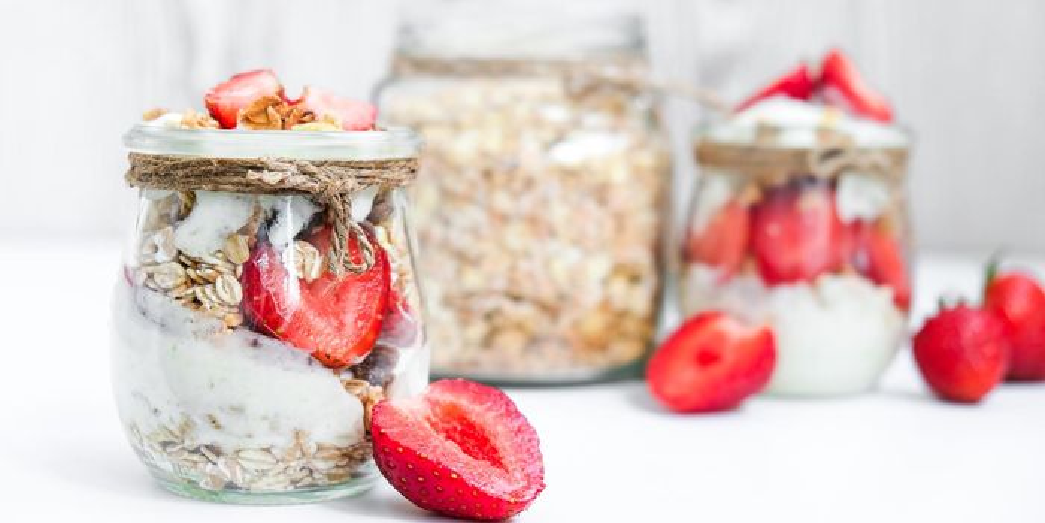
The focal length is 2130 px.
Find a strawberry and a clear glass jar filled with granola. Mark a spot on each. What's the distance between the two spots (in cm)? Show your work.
Strawberry: pixel (318, 304), depth ≈ 48.7 cm
Clear glass jar filled with granola: pixel (264, 296), depth ≈ 48.1 cm
Difference in the image plane ≈ 1.2 cm
Depth difference = 48.7 - 48.1 = 0.6 cm
Total distance = √(difference in the image plane² + depth difference²) = √(1.2² + 0.6²) = 1.3 cm
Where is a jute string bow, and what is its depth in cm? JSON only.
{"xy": [284, 183], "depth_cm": 48.3}
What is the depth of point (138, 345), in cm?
49.6
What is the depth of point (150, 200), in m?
0.50
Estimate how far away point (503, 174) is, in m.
0.65
